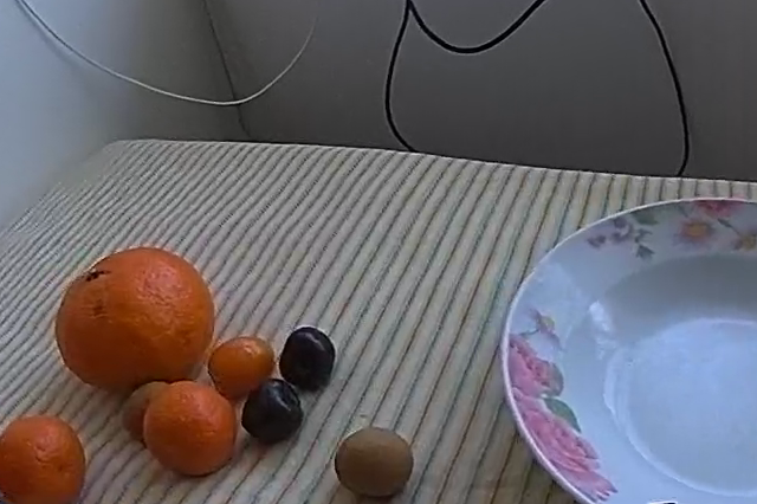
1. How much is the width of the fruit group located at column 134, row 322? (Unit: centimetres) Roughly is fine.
about 7 centimetres
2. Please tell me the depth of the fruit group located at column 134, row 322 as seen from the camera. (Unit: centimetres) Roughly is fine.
about 30 centimetres
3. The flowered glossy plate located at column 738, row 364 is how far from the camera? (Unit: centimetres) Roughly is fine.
about 25 centimetres
